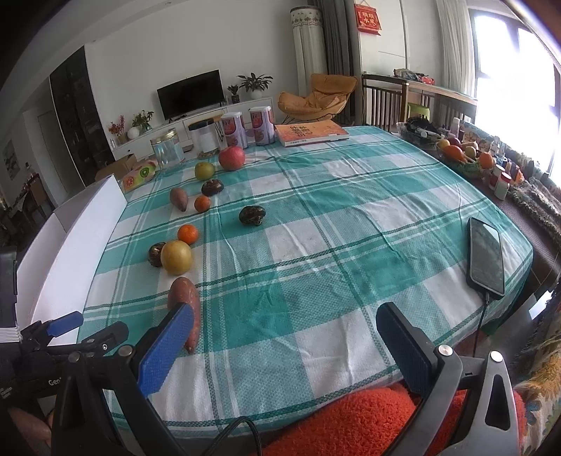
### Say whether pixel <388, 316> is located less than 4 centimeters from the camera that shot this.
no

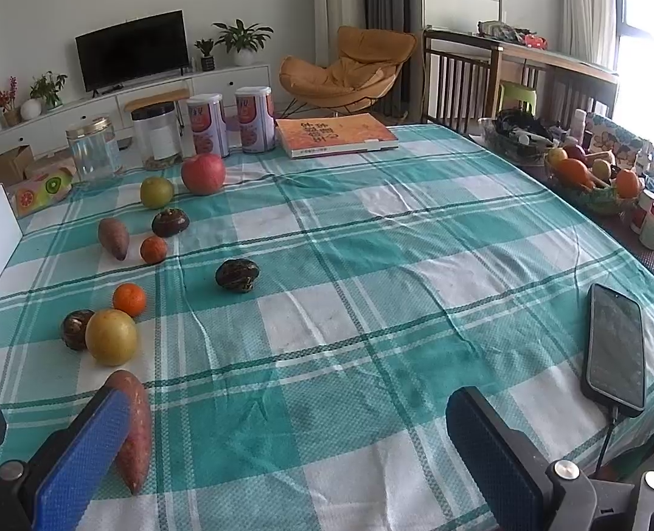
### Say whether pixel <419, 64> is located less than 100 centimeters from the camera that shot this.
no

